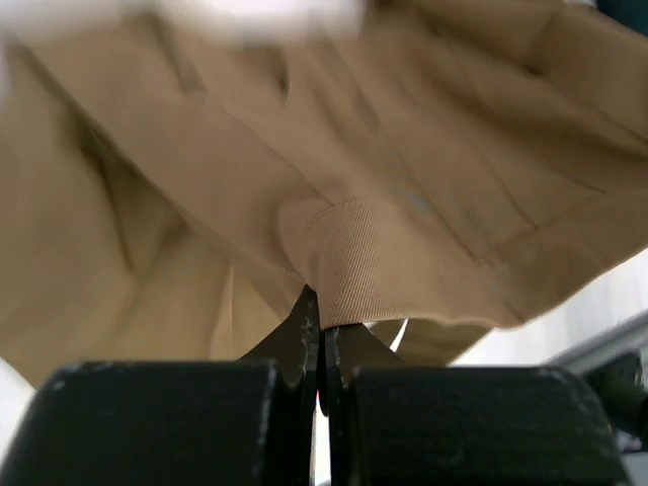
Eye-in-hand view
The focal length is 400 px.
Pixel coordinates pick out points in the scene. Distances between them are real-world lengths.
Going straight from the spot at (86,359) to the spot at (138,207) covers 4 in.
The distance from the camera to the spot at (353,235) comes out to 5 in.
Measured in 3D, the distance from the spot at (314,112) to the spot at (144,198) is 5 in.
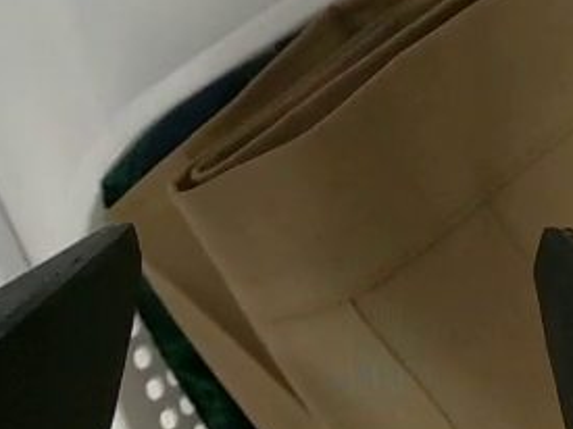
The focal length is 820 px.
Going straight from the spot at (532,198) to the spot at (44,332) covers 6 in.
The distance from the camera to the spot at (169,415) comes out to 11 in.
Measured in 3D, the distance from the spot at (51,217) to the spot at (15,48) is 3 in.
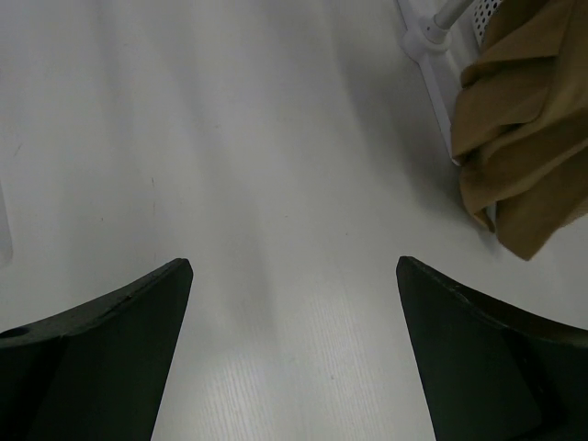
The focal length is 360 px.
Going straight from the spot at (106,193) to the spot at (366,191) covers 10 in.
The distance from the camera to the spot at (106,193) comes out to 12 in.
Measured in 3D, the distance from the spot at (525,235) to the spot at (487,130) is 5 in.
